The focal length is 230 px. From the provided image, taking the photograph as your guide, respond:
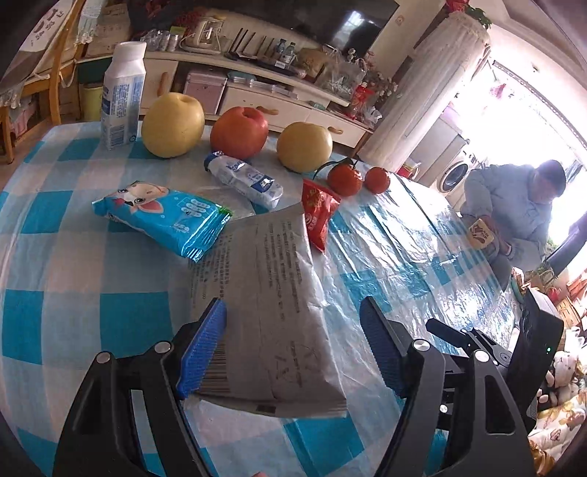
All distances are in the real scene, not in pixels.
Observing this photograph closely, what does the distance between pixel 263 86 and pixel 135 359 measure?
139.6cm

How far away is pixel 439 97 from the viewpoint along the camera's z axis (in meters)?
1.201

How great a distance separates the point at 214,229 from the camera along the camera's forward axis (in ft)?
0.531

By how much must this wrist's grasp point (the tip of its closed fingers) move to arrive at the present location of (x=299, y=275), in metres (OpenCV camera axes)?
(0.003, -0.016, -0.002)

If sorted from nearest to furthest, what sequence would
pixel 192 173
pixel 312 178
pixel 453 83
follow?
pixel 192 173 → pixel 312 178 → pixel 453 83

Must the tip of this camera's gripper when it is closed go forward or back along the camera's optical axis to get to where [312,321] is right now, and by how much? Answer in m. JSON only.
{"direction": "back", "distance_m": 0.019}

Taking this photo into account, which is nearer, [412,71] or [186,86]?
[186,86]

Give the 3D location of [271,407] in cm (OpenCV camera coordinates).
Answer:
(-1.2, 8.0, 8.8)

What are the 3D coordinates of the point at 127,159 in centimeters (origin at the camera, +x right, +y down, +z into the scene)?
(-19.7, -9.8, 19.8)

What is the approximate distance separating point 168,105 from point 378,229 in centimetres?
32.8

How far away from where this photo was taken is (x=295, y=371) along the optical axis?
0.097 meters

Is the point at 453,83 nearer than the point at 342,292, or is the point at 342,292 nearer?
the point at 342,292

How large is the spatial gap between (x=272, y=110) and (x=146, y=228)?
1.296 m

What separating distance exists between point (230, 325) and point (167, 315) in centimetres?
5.6

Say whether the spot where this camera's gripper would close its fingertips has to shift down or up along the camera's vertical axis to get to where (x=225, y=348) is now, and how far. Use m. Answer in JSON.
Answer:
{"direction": "down", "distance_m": 0.022}

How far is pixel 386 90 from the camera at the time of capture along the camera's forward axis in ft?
4.422

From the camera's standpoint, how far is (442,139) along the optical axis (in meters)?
1.785

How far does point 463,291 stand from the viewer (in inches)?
14.14

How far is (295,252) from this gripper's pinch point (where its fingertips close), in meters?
0.030

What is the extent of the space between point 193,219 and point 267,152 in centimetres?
21.8

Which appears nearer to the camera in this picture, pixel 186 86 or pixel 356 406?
pixel 356 406

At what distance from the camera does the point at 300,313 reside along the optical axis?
0.114 metres

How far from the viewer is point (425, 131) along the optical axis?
1.465 metres

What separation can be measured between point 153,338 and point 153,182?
159 mm

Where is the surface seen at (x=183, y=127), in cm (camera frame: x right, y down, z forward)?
(-12.0, -12.5, 20.0)

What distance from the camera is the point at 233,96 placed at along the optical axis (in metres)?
1.014

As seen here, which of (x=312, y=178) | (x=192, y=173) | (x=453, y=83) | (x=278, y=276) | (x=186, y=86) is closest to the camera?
(x=278, y=276)
